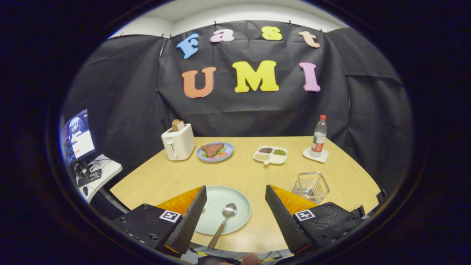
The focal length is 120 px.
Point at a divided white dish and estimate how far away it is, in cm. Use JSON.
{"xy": [271, 154], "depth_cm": 53.6}
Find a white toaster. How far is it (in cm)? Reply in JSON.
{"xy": [178, 142], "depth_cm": 49.6}
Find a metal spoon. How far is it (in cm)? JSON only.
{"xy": [225, 219], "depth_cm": 21.8}
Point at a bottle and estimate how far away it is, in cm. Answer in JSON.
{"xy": [319, 138], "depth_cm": 45.3}
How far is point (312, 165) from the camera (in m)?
0.421
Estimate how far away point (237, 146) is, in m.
0.698
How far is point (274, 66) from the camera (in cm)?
75.5
